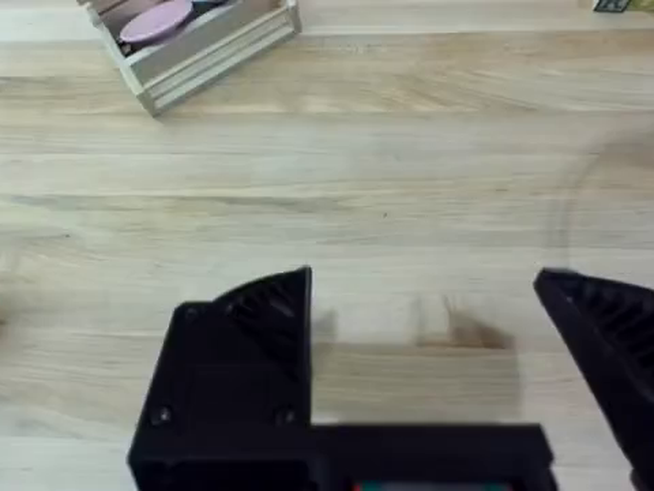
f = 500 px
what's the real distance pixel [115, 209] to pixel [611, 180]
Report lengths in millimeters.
Roughly 476 millimeters
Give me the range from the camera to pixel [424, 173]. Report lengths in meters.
Roughly 0.481 meters
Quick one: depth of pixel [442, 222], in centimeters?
Roughly 46.5 centimeters
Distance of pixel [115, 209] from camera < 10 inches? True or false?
False
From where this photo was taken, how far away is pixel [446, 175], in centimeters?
Roughly 47.9 centimeters
